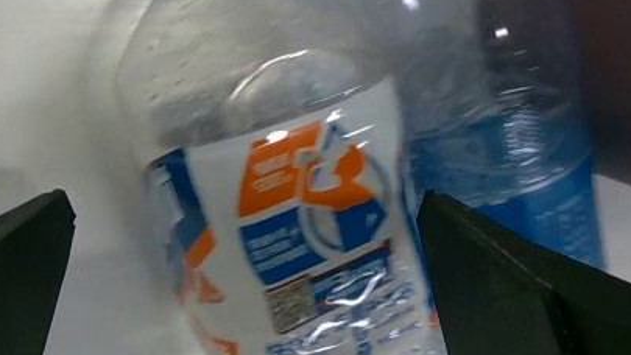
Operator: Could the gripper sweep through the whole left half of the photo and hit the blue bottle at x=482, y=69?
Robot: No
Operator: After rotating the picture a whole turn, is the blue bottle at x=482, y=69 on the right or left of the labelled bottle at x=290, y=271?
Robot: Right
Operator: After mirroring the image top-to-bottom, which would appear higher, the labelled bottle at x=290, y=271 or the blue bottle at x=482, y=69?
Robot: The labelled bottle
